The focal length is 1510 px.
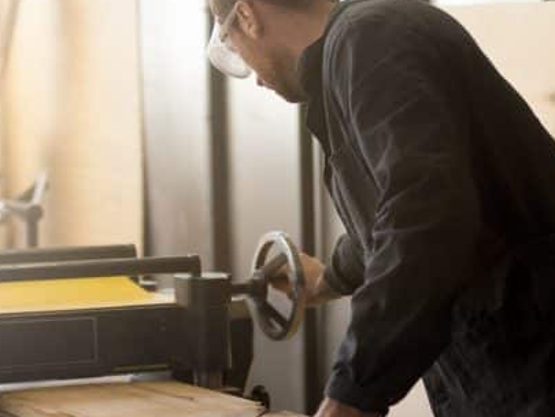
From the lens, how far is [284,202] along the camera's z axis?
4321 millimetres

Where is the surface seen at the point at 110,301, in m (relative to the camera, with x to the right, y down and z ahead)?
(-0.30, 0.17, 2.72)

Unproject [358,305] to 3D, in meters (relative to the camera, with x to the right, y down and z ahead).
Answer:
(0.10, 0.11, 1.78)

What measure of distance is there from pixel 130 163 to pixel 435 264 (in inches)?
132

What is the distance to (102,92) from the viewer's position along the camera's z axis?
206 inches

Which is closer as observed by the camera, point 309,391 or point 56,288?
point 56,288

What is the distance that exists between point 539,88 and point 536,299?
3.81 feet

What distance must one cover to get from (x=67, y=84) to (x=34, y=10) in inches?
15.4

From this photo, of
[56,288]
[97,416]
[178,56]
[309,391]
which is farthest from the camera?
[178,56]

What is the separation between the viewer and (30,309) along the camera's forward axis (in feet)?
8.66

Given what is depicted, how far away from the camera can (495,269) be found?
1.93m

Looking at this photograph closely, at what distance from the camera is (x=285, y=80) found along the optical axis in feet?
7.16

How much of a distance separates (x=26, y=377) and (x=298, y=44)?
0.83 meters

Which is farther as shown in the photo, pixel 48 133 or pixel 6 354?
pixel 48 133

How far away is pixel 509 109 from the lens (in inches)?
76.8

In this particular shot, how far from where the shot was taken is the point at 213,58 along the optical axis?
2.35m

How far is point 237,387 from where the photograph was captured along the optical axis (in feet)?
9.45

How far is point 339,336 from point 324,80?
2147mm

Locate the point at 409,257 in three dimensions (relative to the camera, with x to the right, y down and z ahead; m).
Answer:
(0.15, 0.06, 1.74)

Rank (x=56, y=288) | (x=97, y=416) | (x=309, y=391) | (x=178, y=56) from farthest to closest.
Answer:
(x=178, y=56) → (x=309, y=391) → (x=56, y=288) → (x=97, y=416)

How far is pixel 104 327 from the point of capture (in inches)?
104

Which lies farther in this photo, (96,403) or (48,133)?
(48,133)

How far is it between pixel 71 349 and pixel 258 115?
1.96 meters
